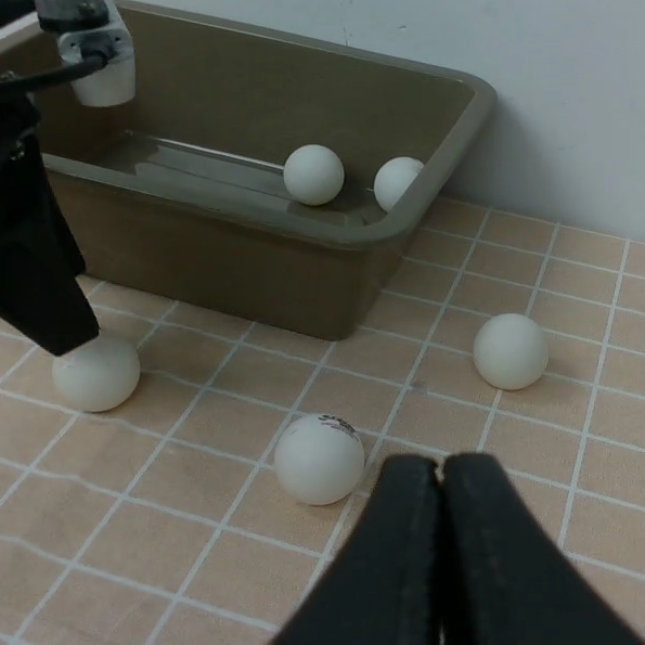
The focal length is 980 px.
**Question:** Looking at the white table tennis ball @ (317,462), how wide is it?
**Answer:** The breadth of the white table tennis ball @ (317,462) is about 1.6 inches.

